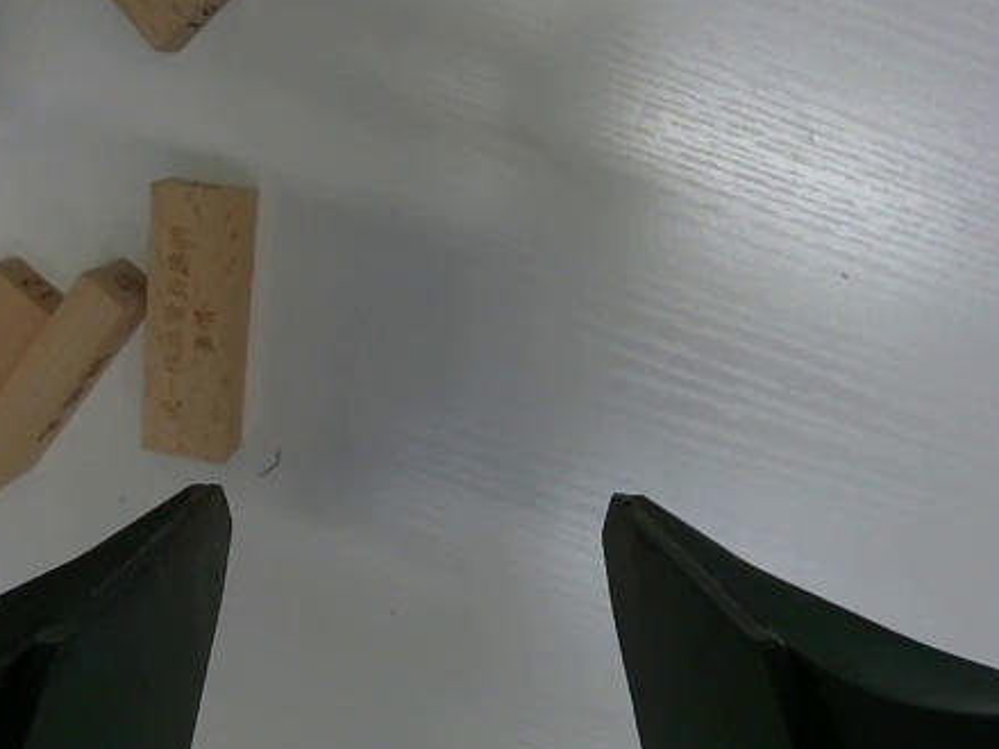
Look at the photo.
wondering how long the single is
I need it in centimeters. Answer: Around 7.5cm
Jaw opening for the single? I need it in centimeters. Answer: Around 2.7cm
